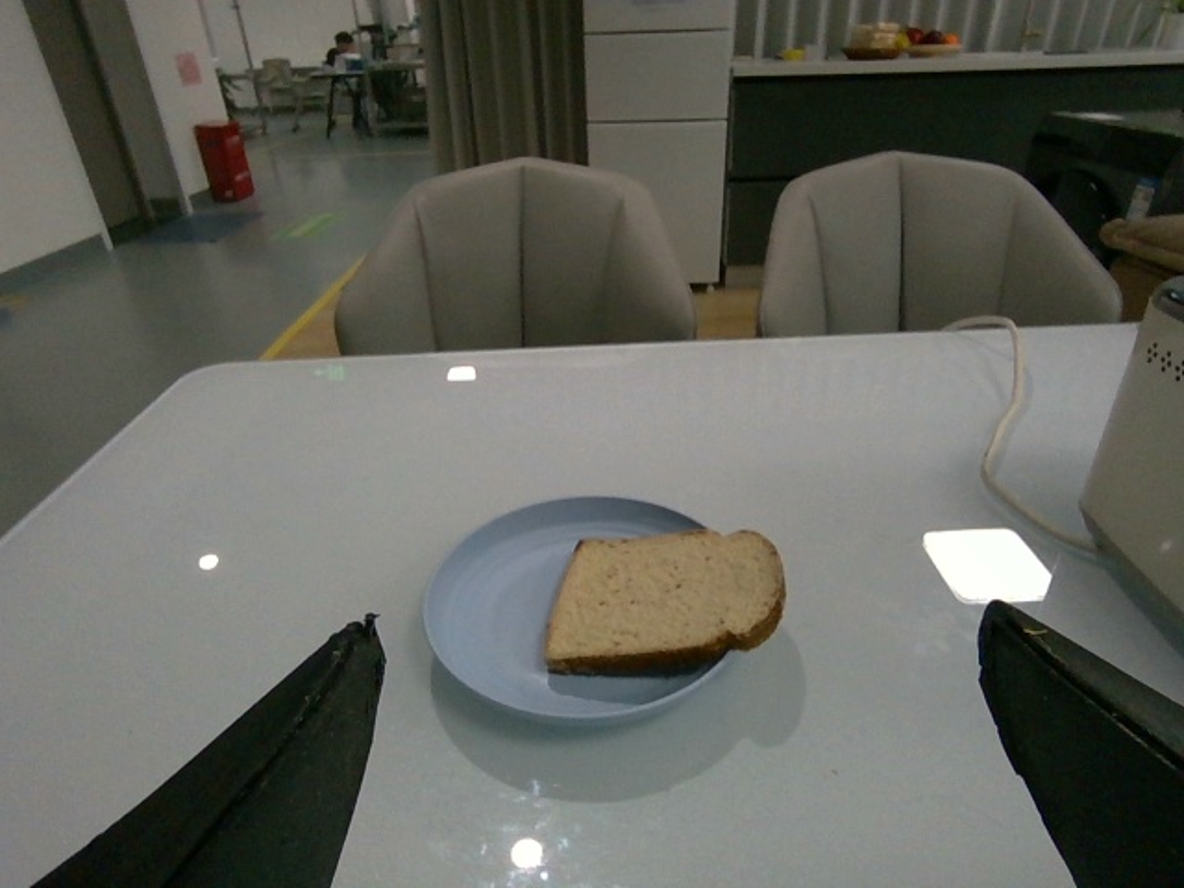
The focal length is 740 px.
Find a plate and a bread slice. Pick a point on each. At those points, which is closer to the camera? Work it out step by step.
Plate: at (491, 592), depth ≈ 47.8 cm
Bread slice: at (648, 605), depth ≈ 42.9 cm
Comparison: 42.9 < 47.8
Closer to the camera: bread slice
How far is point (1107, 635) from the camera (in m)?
0.439
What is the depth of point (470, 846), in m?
0.343
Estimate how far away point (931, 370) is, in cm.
78.2
